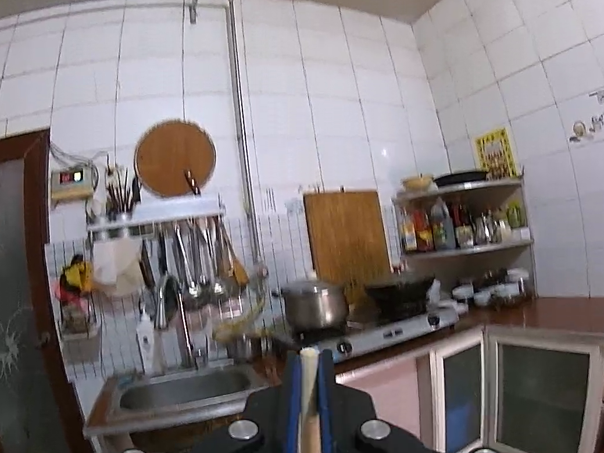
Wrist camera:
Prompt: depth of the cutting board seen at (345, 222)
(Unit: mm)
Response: 1778 millimeters

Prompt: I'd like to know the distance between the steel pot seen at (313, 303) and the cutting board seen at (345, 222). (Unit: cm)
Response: 62.8 centimeters

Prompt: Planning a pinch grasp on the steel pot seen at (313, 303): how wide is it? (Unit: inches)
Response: 9.2 inches

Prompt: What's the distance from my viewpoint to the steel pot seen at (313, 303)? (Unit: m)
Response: 1.287 meters

